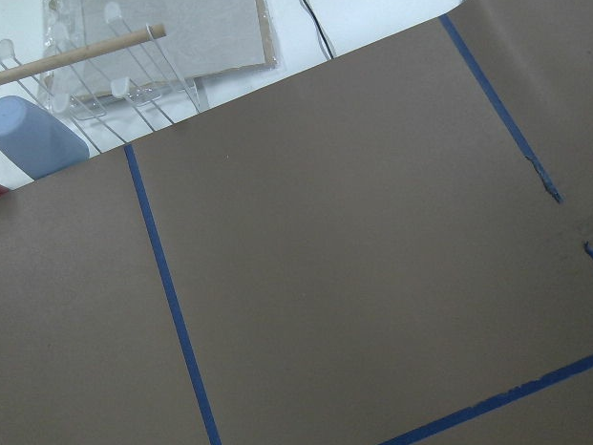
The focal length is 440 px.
**Question:** Give the 3D distance separating the surface at (445, 111) and the surface at (241, 413).
(A) 380 mm
(B) 700 mm
(C) 1290 mm
**Answer:** A

**Question:** Give the depth of the surface at (445, 111) relative to the camera.
(A) 63 mm
(B) 125 mm
(C) 489 mm
(D) 247 mm
**Answer:** C

**Question:** How far from the camera would you say the surface at (161, 157) is?
(A) 514 mm
(B) 916 mm
(C) 1634 mm
**Answer:** A

**Question:** What's the range from the camera to the surface at (129, 405)?
(A) 97 mm
(B) 440 mm
(C) 207 mm
(D) 935 mm
**Answer:** B

**Question:** depth of the surface at (241, 413)
(A) 710 mm
(B) 256 mm
(C) 1184 mm
(D) 426 mm
**Answer:** D

